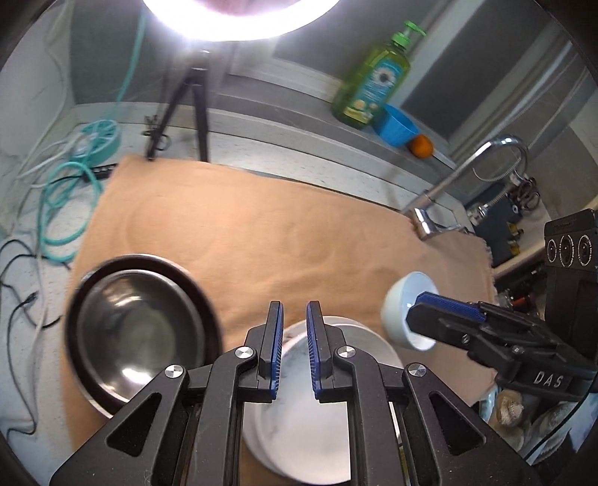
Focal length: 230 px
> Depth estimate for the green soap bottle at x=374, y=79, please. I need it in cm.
Around 33.1 cm.
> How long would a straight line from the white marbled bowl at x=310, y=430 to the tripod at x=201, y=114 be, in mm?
Around 416 mm.
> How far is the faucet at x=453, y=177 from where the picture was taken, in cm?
Around 34.6 cm.
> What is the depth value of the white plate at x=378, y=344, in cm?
Around 25.1 cm.
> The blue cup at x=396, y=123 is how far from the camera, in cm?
Around 42.6 cm.
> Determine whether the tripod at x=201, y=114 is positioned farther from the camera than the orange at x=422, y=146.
No.
